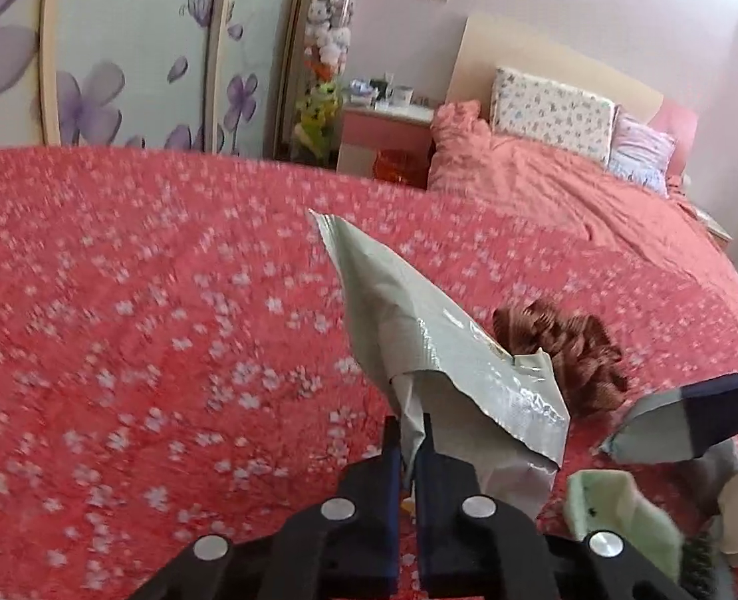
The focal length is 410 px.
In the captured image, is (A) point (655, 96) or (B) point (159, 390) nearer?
(B) point (159, 390)

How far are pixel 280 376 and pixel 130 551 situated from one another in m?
0.12

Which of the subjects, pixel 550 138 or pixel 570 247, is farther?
pixel 550 138

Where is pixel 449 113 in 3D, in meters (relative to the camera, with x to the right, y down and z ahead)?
(0.342, -0.841, 1.674)

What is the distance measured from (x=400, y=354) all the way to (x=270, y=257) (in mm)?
192

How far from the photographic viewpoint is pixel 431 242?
0.34m

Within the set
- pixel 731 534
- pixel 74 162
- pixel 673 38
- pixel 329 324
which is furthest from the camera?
pixel 673 38

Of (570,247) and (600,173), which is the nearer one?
(570,247)

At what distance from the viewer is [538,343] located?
214 mm

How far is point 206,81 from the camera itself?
125.1 cm

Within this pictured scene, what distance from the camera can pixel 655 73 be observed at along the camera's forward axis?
160.4cm

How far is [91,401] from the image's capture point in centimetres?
17.0

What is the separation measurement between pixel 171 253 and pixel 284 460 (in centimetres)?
17.9

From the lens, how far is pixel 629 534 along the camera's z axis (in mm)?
139

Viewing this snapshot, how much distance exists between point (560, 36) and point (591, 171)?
79.0 cm

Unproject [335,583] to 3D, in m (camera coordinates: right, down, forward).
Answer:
(-0.007, 0.051, 0.062)

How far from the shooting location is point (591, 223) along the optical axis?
3.783 ft

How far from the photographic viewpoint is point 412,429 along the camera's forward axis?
4.09 inches

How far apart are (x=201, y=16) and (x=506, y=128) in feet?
4.50

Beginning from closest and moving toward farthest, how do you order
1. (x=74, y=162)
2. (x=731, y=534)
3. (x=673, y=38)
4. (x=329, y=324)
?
(x=731, y=534) → (x=329, y=324) → (x=74, y=162) → (x=673, y=38)

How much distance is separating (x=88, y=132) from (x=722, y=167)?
3150 millimetres

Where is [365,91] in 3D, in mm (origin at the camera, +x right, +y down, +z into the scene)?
(-35, -974, 1737)

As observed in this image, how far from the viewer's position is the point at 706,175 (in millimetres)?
1869
